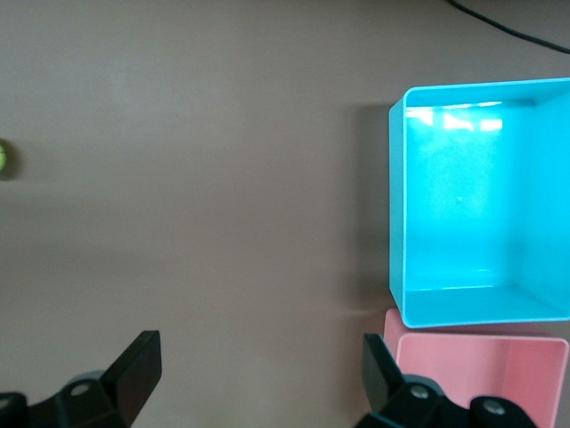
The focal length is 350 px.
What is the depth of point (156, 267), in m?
0.568
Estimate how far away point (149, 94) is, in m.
0.519
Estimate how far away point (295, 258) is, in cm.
56.4
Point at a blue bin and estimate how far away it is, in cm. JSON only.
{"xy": [479, 152], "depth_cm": 53.3}
